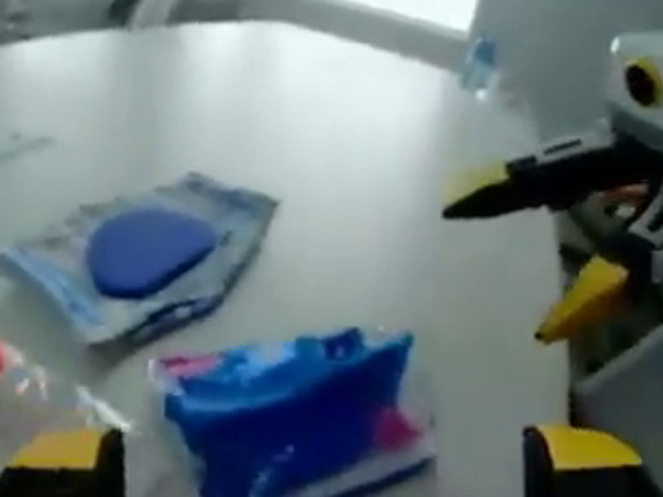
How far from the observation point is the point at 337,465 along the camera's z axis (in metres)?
0.21

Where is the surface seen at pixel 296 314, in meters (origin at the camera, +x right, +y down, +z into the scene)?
(-0.023, 0.045, 0.311)

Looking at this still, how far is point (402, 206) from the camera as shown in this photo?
1.632 ft

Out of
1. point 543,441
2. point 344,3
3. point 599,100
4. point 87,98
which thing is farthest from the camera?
point 344,3

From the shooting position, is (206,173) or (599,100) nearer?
(206,173)

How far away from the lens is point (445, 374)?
0.29 m

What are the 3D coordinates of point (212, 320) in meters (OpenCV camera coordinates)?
(-0.076, 0.046, 0.284)

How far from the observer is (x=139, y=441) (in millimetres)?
198

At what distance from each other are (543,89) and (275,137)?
1943 millimetres

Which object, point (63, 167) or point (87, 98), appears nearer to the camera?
point (63, 167)

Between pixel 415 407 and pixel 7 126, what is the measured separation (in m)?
0.55

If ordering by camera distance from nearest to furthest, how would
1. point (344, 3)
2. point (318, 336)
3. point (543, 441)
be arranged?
point (543, 441) < point (318, 336) < point (344, 3)

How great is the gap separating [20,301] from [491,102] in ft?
4.56

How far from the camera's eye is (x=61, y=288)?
237 millimetres

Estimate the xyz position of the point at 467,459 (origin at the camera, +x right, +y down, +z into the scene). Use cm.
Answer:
(7.8, 12.0, 23.4)

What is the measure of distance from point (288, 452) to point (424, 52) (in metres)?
2.32

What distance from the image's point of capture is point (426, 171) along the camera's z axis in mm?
617

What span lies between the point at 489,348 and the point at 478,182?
0.13 meters

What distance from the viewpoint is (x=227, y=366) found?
0.783ft

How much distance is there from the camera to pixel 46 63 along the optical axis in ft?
2.33

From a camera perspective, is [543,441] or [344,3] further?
[344,3]

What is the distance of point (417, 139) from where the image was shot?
0.74m

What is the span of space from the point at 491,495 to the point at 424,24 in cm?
233.6
